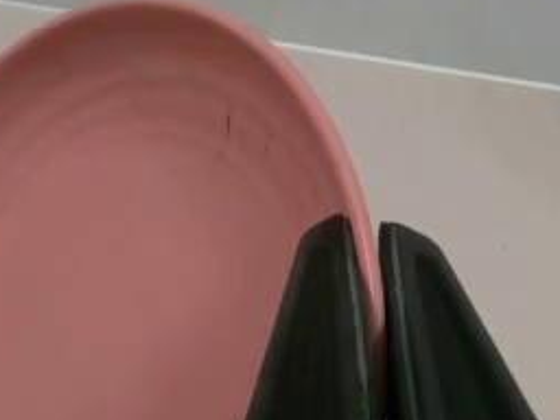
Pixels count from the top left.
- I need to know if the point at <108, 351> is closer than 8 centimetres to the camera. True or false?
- false
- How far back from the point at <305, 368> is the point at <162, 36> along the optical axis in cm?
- 7.2 centimetres
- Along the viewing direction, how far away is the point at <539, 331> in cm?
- 47.9 centimetres
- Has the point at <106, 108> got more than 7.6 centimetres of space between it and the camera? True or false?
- true
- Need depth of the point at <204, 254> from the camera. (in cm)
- 15.6 centimetres
